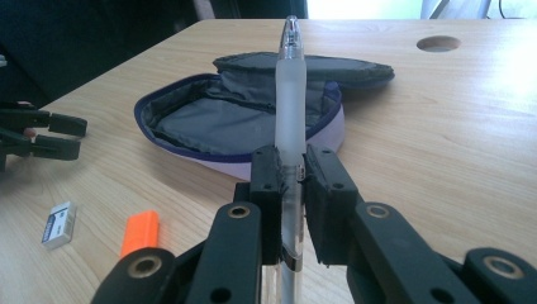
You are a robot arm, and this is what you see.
How much does the eraser at [60, 223] measure along its longest side (centimetres)? A rough figure will do. Answer in a sentence. -> It measures roughly 4 cm.
I'm wondering whether the eraser at [60, 223] is less wide than 4 cm. Answer yes or no. -> yes
